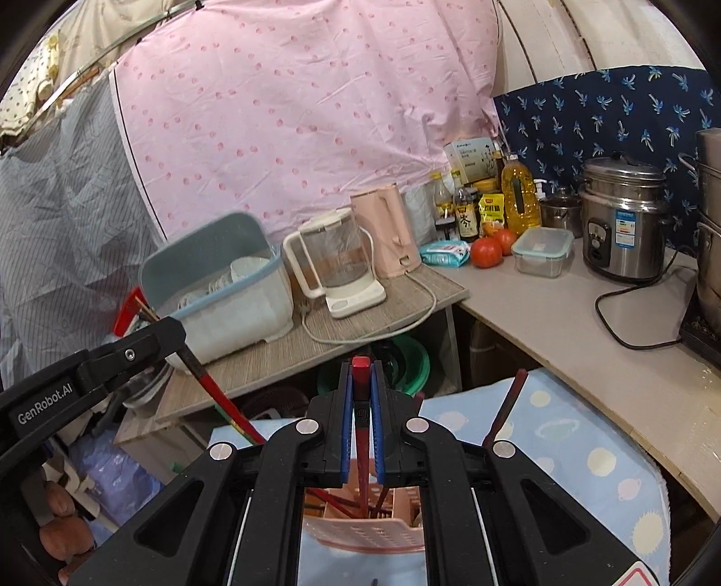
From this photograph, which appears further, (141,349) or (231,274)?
(231,274)

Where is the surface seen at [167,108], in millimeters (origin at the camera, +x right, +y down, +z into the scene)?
(-588, -587, 529)

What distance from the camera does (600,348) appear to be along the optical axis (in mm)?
337

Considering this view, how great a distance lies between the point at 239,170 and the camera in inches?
27.25

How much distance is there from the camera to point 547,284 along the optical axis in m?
0.544

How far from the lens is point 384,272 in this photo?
0.755 metres

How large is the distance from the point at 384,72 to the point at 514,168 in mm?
536

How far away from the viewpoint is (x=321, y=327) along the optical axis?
0.643m

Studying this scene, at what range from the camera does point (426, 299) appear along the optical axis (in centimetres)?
60.7

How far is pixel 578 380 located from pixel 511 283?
32.8 centimetres

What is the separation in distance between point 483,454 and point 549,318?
500 millimetres

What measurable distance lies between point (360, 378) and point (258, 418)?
851 mm

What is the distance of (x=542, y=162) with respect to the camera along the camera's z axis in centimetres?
78.8

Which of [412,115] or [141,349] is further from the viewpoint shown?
[412,115]

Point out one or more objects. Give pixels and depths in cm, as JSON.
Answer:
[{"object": "blue cloth", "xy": [580, 455], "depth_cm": 24.3}]

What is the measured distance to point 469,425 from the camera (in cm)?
37.1

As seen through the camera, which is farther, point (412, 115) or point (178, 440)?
point (412, 115)

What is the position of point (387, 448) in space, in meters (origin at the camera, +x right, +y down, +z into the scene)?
(0.007, 0.042, 0.074)
